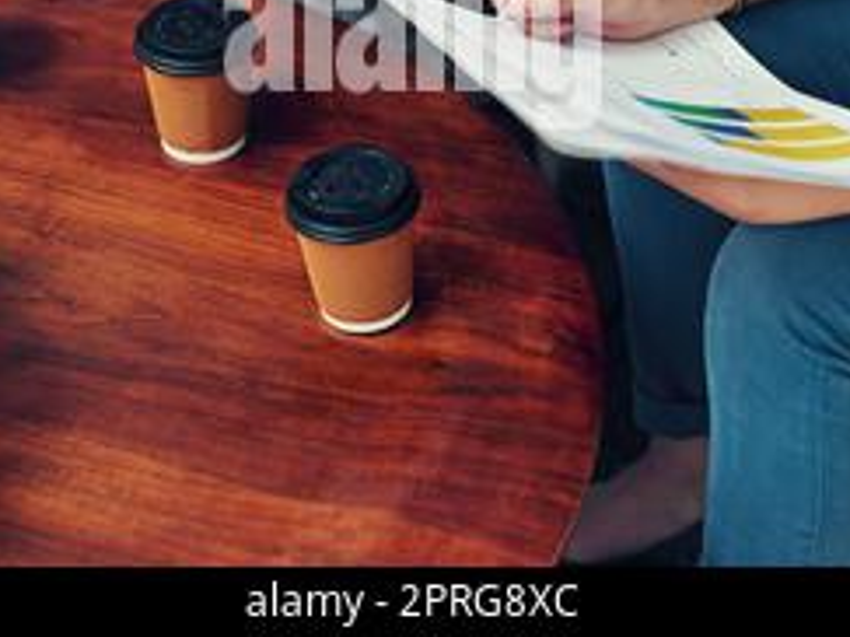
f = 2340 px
(1) Across, is the black plastic lid near (355, 197) bigger than 0.2 m?
A. No B. Yes
Solution: A. No
(2) What would a ruler say the takeaway coffee cup near (358, 236) is, lengthwise?
A. 0.49 m B. 0.18 m C. 0.11 m D. 0.30 m
Solution: C. 0.11 m
(3) I'm curious how wide the takeaway coffee cup near (358, 236) is.
A. 0.06 m B. 0.10 m C. 0.04 m D. 0.17 m
Solution: A. 0.06 m
(4) Tell me the distance from the viewpoint to the black plastic lid near (355, 197).
A. 1.37 m B. 2.65 m
Solution: A. 1.37 m
(5) Estimate the distance that separates the takeaway coffee cup near (358, 236) and the black plastic lid near (355, 197).
A. 0.03 m B. 0.05 m C. 0.11 m
Solution: A. 0.03 m
(6) What's the camera depth reading for the takeaway coffee cup near (358, 236)?
A. 3.10 m B. 1.36 m C. 2.05 m D. 4.69 m
Solution: B. 1.36 m
